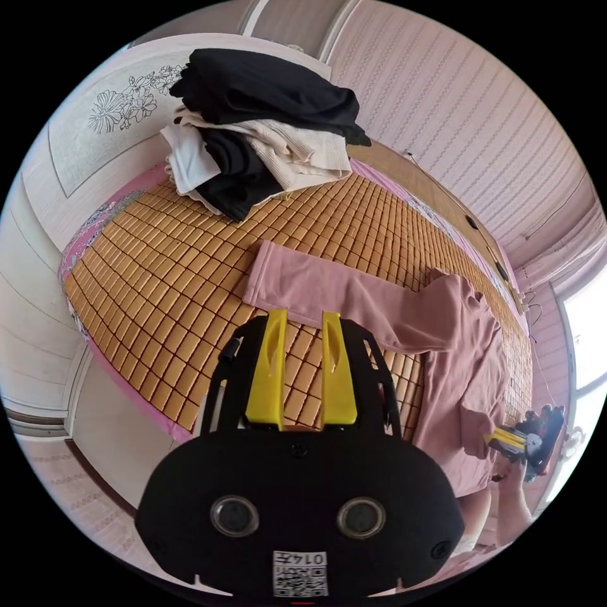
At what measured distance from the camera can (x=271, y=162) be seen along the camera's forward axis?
188 millimetres

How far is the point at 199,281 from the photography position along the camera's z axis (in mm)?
248

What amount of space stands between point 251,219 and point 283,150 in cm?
16.5

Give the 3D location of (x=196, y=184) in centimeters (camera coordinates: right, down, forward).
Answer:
(-15.6, -17.5, 18.7)

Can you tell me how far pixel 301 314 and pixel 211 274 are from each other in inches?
6.23

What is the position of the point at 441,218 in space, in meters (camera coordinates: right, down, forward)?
(0.642, -0.428, 0.637)

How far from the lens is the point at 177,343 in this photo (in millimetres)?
206

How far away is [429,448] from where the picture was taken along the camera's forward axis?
0.750ft

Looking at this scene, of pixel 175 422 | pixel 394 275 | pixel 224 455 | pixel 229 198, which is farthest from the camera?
pixel 394 275

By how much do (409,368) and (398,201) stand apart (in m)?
0.586

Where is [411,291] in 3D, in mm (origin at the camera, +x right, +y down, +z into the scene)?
(227, -36, 345)

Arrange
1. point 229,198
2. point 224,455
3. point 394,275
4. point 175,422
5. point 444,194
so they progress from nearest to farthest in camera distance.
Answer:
1. point 224,455
2. point 175,422
3. point 229,198
4. point 394,275
5. point 444,194

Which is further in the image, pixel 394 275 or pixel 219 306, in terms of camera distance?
pixel 394 275

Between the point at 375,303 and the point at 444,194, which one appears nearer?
the point at 375,303

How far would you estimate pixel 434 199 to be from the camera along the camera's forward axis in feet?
2.405

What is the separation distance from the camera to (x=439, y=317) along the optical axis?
11.93 inches

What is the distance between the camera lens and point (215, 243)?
28.0 cm

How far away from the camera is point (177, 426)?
0.166 m

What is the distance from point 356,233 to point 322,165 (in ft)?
0.579

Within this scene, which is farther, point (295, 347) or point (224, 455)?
point (295, 347)

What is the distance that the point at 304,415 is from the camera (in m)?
0.216

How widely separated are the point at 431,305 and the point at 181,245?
0.505 m
